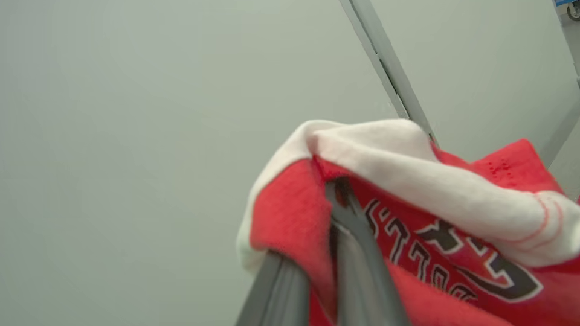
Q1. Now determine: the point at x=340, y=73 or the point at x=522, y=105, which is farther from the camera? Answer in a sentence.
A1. The point at x=522, y=105 is the farther one.

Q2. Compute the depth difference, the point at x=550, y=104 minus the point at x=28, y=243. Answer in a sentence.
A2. The gap is 549 mm.

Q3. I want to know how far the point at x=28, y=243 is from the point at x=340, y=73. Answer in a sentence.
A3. That's roughly 581 mm.

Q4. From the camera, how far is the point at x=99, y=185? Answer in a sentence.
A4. I'd estimate 437 mm.

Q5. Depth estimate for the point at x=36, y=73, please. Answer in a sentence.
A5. The camera is 407 mm from the point at x=36, y=73.

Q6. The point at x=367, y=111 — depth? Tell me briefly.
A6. Maybe 651 mm.

